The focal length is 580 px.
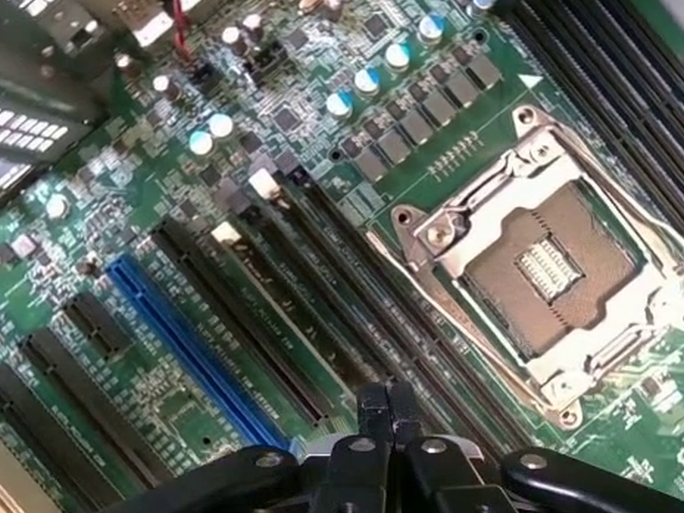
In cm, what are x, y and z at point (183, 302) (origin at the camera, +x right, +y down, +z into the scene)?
(-5.7, 1.6, 20.9)

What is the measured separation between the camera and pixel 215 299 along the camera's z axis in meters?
0.20

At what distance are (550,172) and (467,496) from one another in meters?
0.14

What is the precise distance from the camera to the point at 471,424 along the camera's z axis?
8.11 inches

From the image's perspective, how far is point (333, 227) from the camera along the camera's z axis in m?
0.20

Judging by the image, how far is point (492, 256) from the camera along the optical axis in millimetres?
204

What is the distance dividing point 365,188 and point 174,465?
0.12 meters

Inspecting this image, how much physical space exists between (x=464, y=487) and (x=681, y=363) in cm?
15.3

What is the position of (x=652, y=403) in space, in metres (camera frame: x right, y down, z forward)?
(0.112, 0.053, 0.209)

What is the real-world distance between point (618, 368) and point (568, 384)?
2.0cm

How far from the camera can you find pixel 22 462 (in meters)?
0.21

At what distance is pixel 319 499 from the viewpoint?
0.293 feet

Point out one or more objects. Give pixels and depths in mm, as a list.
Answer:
- green motherboard [358, 156]: 198 mm
- silver processor socket [543, 269]: 205 mm

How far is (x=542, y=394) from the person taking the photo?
0.670 feet

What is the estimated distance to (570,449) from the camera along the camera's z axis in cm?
21.0
